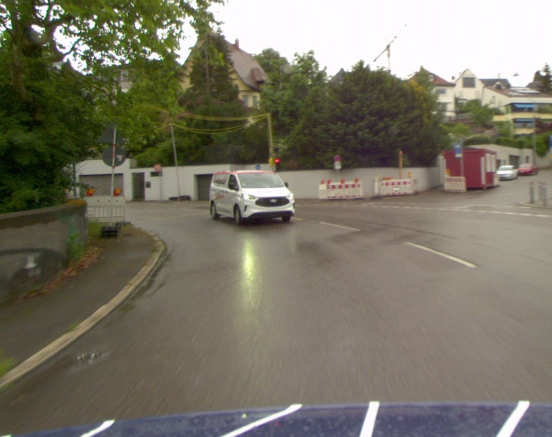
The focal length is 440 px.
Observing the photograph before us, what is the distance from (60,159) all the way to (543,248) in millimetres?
12458

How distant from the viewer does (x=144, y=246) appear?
493 inches

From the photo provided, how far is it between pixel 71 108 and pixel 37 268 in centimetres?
909

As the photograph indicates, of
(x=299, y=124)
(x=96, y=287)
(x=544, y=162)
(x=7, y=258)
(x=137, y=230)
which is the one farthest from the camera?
(x=544, y=162)

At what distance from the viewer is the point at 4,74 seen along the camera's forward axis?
1449cm

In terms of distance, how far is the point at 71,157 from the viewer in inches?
561

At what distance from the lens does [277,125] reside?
113 feet

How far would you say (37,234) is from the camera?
7.43 m

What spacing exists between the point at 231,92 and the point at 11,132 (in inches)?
1221

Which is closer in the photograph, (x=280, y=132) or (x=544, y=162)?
(x=280, y=132)

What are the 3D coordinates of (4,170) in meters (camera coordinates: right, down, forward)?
(-6.73, -1.33, 13.27)

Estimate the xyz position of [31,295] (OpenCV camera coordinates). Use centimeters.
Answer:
(-323, 102, 721)

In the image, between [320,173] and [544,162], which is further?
[544,162]

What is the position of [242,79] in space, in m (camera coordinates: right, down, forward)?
(-3.05, -14.69, 47.75)

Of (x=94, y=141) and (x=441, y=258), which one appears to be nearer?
(x=441, y=258)

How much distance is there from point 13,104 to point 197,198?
2327cm

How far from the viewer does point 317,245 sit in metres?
11.3

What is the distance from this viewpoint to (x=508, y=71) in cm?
2612

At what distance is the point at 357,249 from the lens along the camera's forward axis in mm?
10054

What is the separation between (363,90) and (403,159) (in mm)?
5373

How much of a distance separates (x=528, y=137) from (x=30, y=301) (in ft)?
211

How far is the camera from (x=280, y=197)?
52.2 ft

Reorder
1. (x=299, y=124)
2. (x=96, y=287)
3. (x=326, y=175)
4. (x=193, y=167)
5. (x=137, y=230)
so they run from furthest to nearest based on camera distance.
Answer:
(x=193, y=167), (x=299, y=124), (x=326, y=175), (x=137, y=230), (x=96, y=287)
